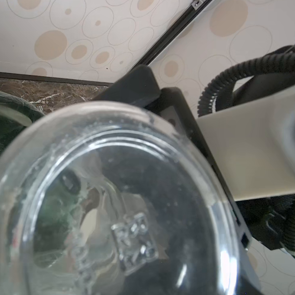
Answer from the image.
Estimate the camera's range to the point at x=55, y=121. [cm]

5.6 centimeters.

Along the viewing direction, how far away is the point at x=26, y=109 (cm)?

23.7 centimeters.

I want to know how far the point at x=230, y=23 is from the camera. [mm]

745 millimeters.

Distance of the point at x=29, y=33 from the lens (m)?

0.473 meters.

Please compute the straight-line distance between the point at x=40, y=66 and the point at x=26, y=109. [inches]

17.6 inches.

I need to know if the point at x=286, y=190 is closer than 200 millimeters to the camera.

Yep.

